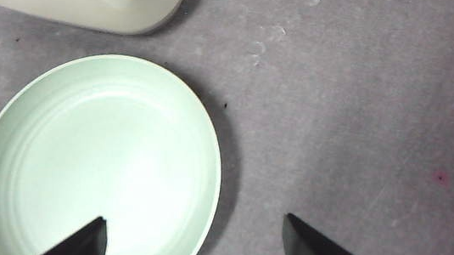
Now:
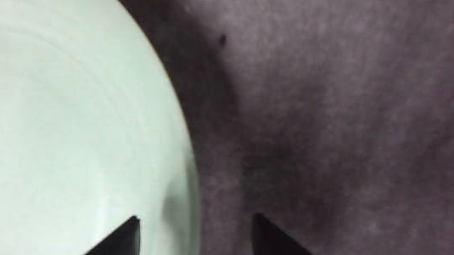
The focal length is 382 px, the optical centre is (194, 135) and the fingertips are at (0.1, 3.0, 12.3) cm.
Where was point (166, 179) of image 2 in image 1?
[208, 163]
